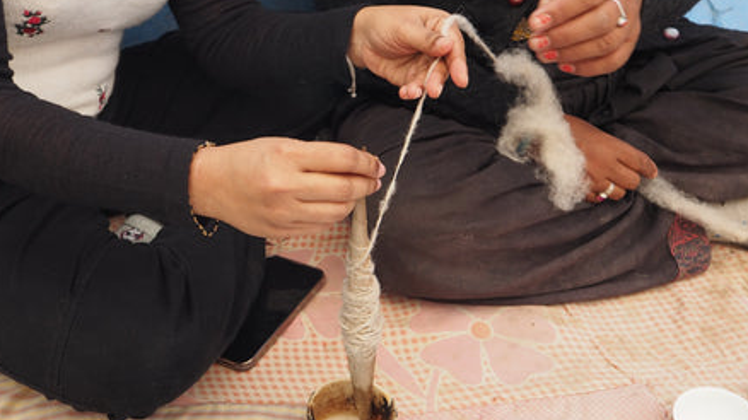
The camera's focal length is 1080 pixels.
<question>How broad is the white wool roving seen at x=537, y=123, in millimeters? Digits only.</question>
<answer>70</answer>
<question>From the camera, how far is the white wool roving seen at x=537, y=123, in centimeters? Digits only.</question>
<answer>102.1</answer>
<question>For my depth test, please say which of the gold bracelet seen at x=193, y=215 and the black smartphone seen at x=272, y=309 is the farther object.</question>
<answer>black smartphone</answer>
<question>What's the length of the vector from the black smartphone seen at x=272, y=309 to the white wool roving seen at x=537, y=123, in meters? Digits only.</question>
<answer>0.303</answer>
